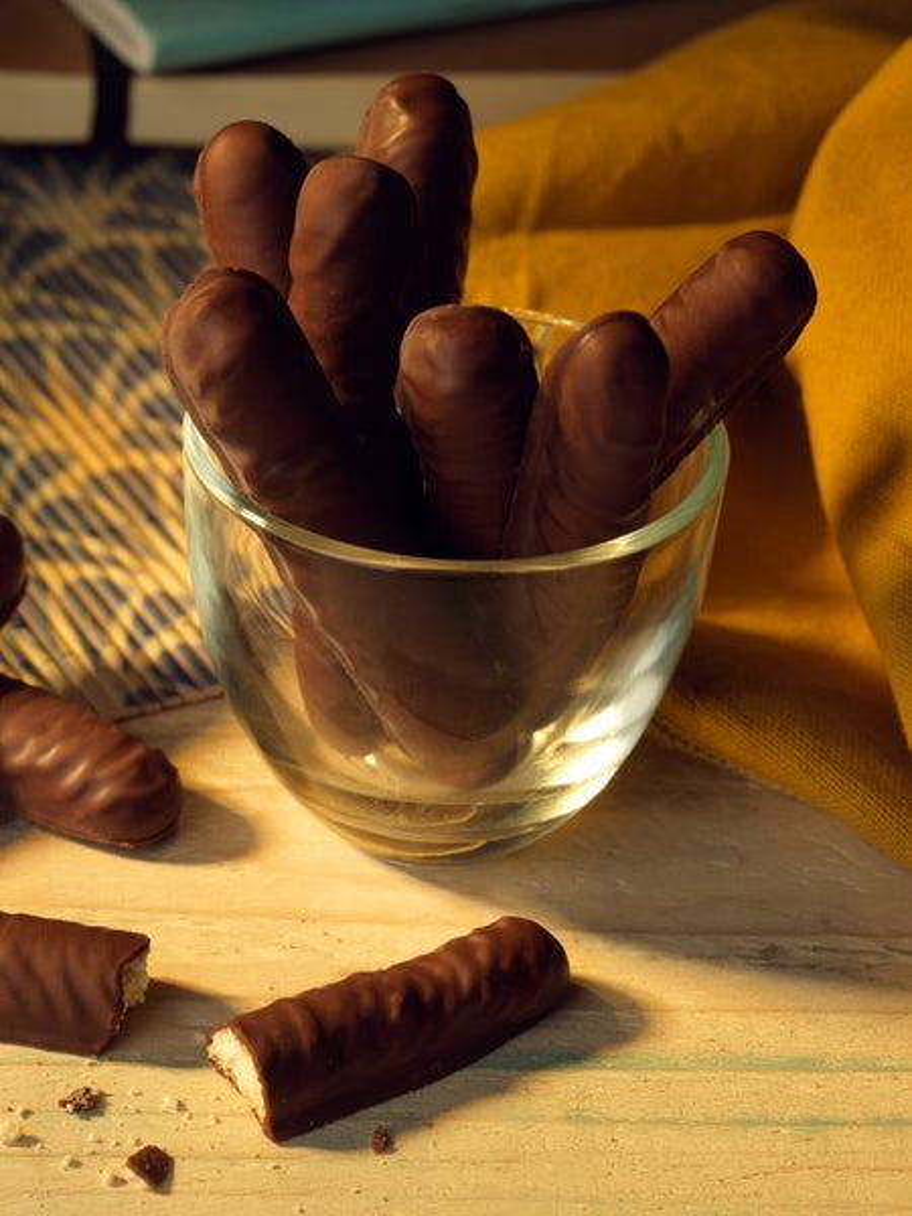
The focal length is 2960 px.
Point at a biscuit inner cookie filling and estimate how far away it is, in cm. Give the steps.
Pixel: (238, 1069)
Endpoints: (215, 1032), (264, 1117)
Span in the image = sqrt((264 - 215)^2 + (1117 - 1032)^2) = 98 px
Physical span: about 1.3 cm
Depth = focal length * physical span / span in the image = 2960 * 1.3 / 98 = 39.3 cm
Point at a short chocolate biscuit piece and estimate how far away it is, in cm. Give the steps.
Pixel: (388, 1026)
Endpoints: (234, 1083), (566, 957)
Span in the image = sqrt((566 - 234)^2 + (1083 - 957)^2) = 355 px
Physical span: about 4.8 cm
Depth = focal length * physical span / span in the image = 2960 * 4.8 / 355 = 40.0 cm
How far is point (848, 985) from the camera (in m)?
0.428
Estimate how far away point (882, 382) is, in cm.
47.8
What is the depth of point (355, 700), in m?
0.416
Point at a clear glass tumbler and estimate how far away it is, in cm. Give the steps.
Pixel: (444, 659)
Endpoints: (217, 671), (684, 643)
Span in the image = sqrt((684 - 217)^2 + (671 - 643)^2) = 468 px
Physical span: about 6.6 cm
Depth = focal length * physical span / span in the image = 2960 * 6.6 / 468 = 41.7 cm
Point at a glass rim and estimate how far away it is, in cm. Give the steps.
Pixel: (463, 566)
Endpoints: (199, 481), (690, 521)
Span in the image = sqrt((690 - 199)^2 + (521 - 481)^2) = 493 px
Physical span: about 6.7 cm
Depth = focal length * physical span / span in the image = 2960 * 6.7 / 493 = 40.2 cm
